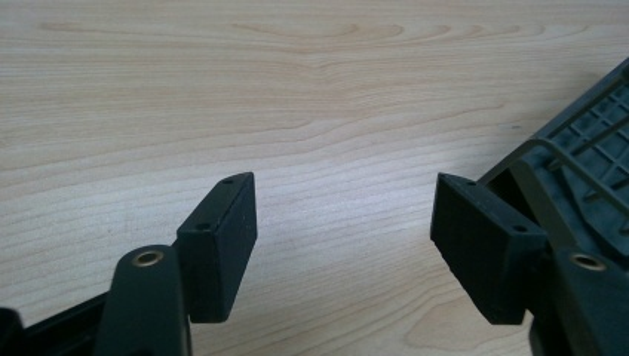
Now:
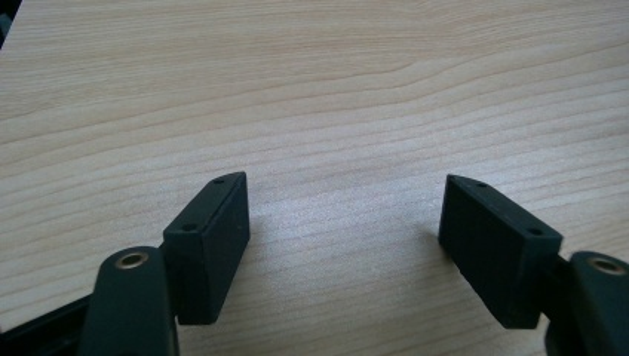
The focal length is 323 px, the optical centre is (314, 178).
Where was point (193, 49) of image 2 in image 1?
[136, 99]
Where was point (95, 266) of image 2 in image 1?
[59, 280]
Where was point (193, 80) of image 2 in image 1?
[136, 127]
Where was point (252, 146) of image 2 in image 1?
[186, 185]
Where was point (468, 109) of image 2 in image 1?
[346, 160]
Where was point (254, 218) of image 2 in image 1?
hidden
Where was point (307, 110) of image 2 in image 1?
[230, 157]
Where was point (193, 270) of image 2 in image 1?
on the gripper
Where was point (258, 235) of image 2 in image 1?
hidden
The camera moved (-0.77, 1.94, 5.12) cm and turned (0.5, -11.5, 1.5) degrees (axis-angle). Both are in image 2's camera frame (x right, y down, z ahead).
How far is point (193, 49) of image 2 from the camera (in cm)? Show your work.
Same point in image 1: (136, 99)
Lens distortion: small
With the camera's turn undone = (136, 99) rotated by (-0.5, 11.5, -1.5) degrees = (212, 112)
Shift in y = 112 - 49 = 63 px
Pixels from centre = 112 - 178 = -66 px
Depth = (focal length * move down - pixels from centre * move ahead) / shift = (323 * 1.94 - (-66) * 5.12) / 63 = (626.62 - (-337.92)) / 63 = 964.54 / 63 = 15.3 cm
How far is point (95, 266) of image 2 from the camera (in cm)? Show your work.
Same point in image 1: (59, 280)
Lens distortion: small
With the camera's turn undone = (59, 280) rotated by (-0.5, 11.5, -1.5) degrees = (153, 276)
Shift in x = 153 - 95 = 58 px
Pixels from centre = 153 - 314 = -161 px
Depth = (focal length * move right - pixels from centre * move ahead) / shift = (323 * (-0.77) - (-161) * 5.12) / 58 = (-248.71 - (-824.32)) / 58 = 575.61 / 58 = 9.9 cm
